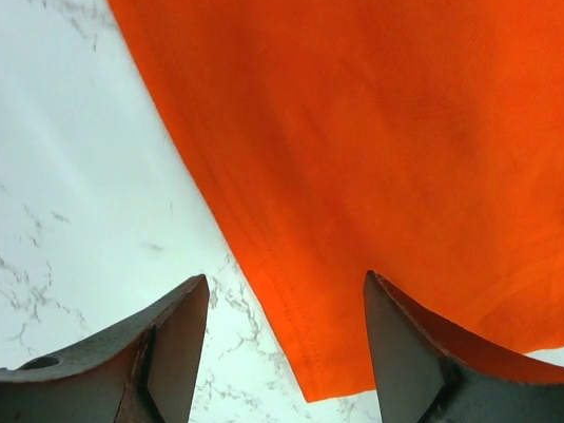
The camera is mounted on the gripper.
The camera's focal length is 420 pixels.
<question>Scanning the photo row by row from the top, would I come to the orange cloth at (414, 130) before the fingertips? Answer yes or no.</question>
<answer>yes</answer>
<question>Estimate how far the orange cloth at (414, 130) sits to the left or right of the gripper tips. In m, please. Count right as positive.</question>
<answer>0.054</answer>
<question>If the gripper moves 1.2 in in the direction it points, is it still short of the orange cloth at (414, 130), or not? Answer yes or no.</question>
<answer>yes</answer>
